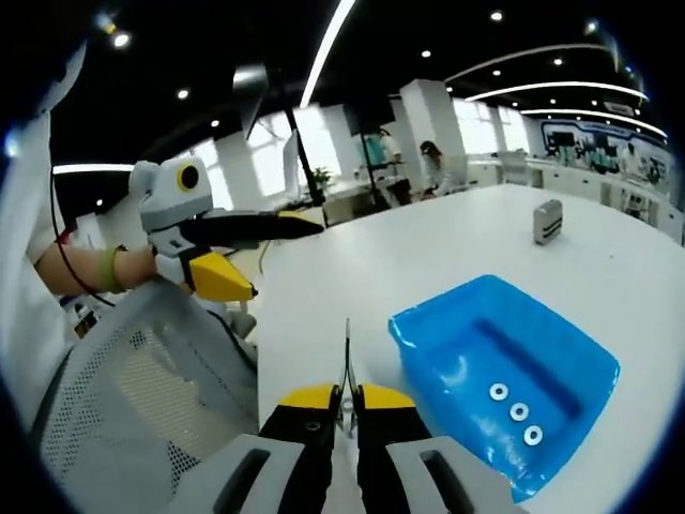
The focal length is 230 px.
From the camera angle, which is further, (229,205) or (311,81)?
(229,205)

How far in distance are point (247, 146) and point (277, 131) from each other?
611 millimetres

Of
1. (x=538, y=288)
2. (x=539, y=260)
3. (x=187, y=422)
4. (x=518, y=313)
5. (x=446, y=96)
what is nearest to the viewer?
(x=187, y=422)

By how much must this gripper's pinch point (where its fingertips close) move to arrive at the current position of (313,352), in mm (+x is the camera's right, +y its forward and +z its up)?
(-40, 113, -25)

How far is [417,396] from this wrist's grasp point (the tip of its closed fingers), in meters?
0.075

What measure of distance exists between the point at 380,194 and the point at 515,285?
220.1cm

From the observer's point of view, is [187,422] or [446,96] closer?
[187,422]

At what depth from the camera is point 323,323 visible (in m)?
0.282

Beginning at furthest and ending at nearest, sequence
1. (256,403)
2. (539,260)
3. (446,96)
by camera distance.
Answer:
(446,96) → (539,260) → (256,403)

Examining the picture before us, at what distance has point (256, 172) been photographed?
3561 millimetres

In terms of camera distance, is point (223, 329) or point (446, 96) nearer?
point (223, 329)

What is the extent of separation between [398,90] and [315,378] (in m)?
5.115

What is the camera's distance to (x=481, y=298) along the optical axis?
0.194 metres

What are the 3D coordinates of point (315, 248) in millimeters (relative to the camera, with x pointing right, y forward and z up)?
(-78, 572, 66)

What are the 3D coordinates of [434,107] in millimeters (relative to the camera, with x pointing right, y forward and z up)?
(1502, 2844, 2841)

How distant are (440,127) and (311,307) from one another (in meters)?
4.067

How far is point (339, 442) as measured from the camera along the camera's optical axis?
13.8 cm

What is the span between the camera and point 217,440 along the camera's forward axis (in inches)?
5.16

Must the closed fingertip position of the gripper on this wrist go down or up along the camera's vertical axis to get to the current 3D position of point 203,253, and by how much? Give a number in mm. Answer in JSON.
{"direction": "up", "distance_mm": 76}

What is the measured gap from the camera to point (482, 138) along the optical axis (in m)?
3.977

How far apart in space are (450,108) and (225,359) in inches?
179.31

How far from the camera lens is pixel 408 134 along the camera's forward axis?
12.467 feet

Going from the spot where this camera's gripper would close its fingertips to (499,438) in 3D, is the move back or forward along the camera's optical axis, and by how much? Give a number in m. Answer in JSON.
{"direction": "back", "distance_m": 0.027}

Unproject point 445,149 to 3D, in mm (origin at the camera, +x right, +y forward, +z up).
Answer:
(1727, 3184, 2162)

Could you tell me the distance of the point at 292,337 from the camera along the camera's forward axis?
27.0 centimetres

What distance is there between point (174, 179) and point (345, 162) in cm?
430.4

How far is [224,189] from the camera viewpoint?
3.486m
